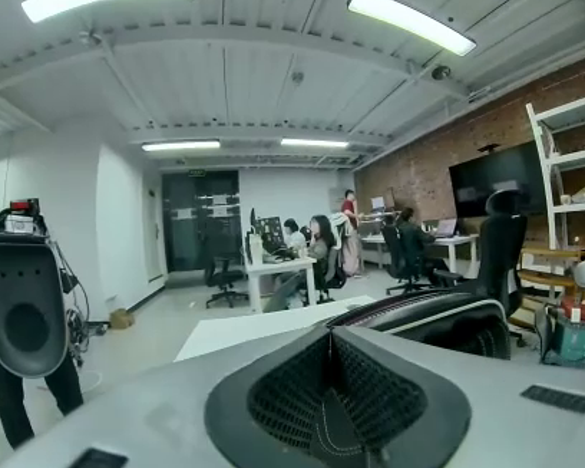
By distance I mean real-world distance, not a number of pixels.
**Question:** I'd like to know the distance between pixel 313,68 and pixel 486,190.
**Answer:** ~8.1 feet

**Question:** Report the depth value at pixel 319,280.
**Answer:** Depth: 7.5 feet.

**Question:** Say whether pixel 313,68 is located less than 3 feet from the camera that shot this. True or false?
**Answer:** false

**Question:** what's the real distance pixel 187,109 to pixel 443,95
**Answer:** Roughly 12.4 feet.

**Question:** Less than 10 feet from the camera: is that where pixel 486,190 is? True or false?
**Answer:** true

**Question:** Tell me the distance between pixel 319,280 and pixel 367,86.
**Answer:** I get 8.4 feet.

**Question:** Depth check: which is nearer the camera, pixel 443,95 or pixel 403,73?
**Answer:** Pixel 403,73 is in front.

